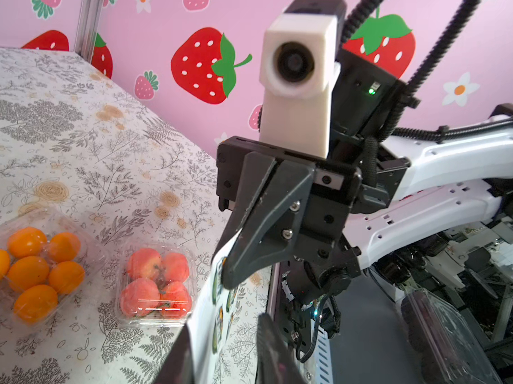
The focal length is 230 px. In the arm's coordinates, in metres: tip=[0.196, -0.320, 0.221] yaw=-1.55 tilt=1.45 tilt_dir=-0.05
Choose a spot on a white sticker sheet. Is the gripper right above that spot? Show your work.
White sticker sheet: pixel (206, 316)
Going straight down, the gripper lands at: (222, 330)
Gap right in the picture ≈ -0.012 m
Gap up in the picture ≈ -0.002 m
Picture right, in the arm's axes = (cos(yaw), sin(yaw)) = (cos(-1.55), sin(-1.55)) = (0.021, -1.000)
Picture up, in the arm's axes = (-sin(yaw), cos(yaw)) = (1.000, 0.021)
Move = gap right * picture right + gap up * picture up = -0.012 * (0.021, -1.000) + (-0.002) * (1.000, 0.021) = (-0.002, 0.012) m
Target = tip + move = (0.196, -0.320) + (-0.002, 0.012) = (0.194, -0.308) m
Distance to move = sqrt((-0.002)^2 + 0.012^2) = 0.012 m
Lined up (within 0.02 m)? 0.012 < 0.02, so yes
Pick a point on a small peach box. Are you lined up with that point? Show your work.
Small peach box: pixel (155, 283)
Going straight down, the gripper lands at: (222, 330)
Gap right in the picture ≈ -0.007 m
Gap up in the picture ≈ 0.120 m
Picture right, in the arm's axes = (cos(yaw), sin(yaw)) = (cos(-1.55), sin(-1.55)) = (0.021, -1.000)
Picture up, in the arm's axes = (-sin(yaw), cos(yaw)) = (1.000, 0.021)
Move = gap right * picture right + gap up * picture up = -0.007 * (0.021, -1.000) + 0.120 * (1.000, 0.021) = (0.120, 0.010) m
Target = tip + move = (0.196, -0.320) + (0.120, 0.010) = (0.316, -0.310) m
Distance to move = sqrt(0.120^2 + 0.010^2) = 0.120 m
Lined up (within 0.02 m)? 0.120 >= 0.02, so no
